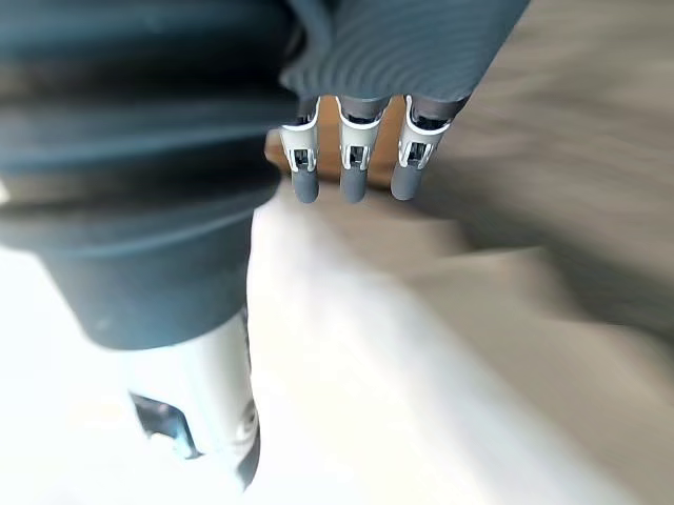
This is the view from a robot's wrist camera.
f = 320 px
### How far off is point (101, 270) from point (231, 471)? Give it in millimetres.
About 74 millimetres, straight-line.

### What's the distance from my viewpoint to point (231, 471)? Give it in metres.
I'd say 0.098 metres.

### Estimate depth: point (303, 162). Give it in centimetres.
15.6 centimetres.

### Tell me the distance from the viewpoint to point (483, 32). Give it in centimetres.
Close to 6.2 centimetres.

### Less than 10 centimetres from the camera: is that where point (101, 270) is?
Yes.

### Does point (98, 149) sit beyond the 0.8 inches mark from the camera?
Yes.

